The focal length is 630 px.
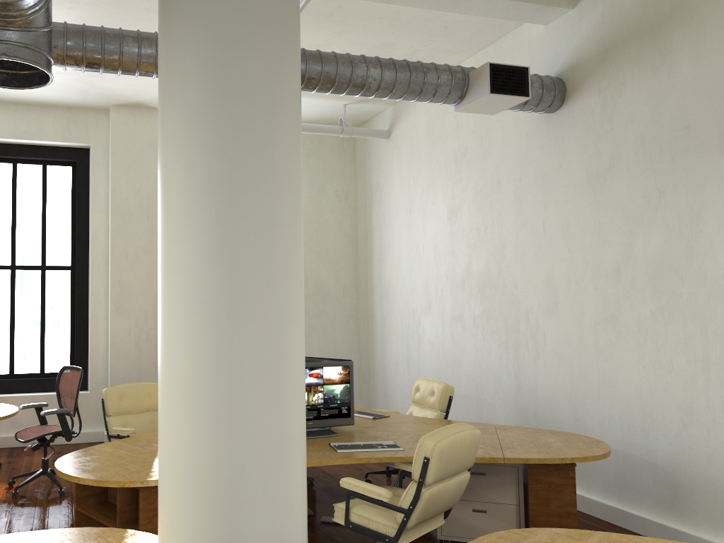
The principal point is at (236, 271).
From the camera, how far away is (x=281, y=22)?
2.12 meters

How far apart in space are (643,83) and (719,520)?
3.16m

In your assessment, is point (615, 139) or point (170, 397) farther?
point (615, 139)

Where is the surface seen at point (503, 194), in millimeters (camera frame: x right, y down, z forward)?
(2672, -770, 6292)

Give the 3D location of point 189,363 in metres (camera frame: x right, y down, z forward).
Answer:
(-0.15, 0.29, 2.01)

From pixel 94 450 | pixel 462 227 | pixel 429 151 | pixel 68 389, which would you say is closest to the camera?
pixel 94 450

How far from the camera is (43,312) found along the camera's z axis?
27.7 ft

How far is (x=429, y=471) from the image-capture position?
3.44m

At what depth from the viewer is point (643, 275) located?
476cm

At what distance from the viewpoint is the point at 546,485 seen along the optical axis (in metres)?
4.15

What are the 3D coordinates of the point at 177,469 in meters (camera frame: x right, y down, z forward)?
(-0.19, 0.64, 2.02)

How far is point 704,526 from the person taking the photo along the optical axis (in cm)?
429

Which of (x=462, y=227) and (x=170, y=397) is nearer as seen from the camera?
(x=170, y=397)

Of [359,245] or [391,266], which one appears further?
[359,245]

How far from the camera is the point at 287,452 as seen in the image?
6.67ft

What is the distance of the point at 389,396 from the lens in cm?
843

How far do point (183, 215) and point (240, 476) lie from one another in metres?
0.85

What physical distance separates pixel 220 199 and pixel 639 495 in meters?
4.60

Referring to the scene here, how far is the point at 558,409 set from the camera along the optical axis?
5.57 m

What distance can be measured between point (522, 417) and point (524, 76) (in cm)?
314

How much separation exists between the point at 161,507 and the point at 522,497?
320cm

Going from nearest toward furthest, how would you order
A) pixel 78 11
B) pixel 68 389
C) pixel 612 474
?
pixel 612 474, pixel 78 11, pixel 68 389

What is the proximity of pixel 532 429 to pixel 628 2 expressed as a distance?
3.44 meters
